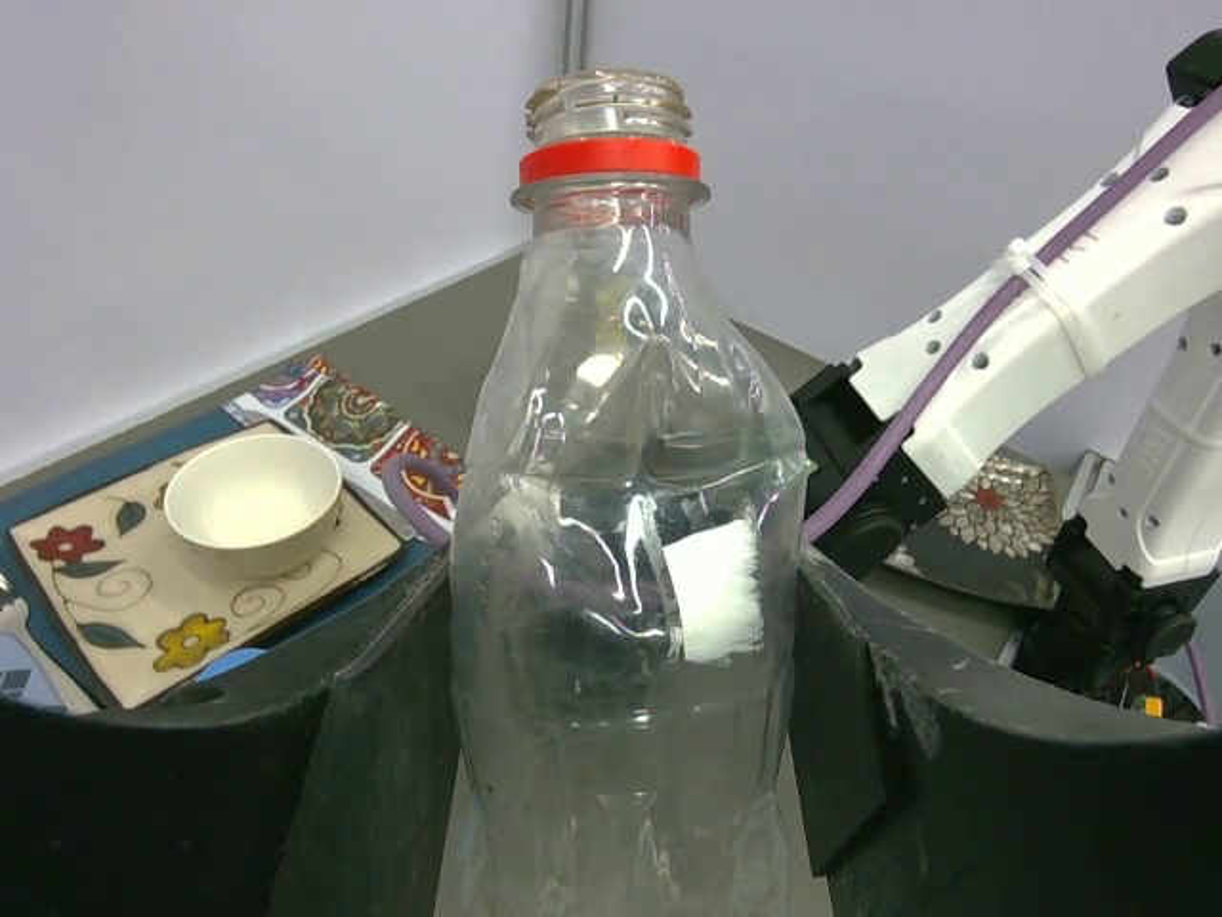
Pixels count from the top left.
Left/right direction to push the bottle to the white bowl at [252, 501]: left.
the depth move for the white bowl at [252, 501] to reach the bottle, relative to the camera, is closer
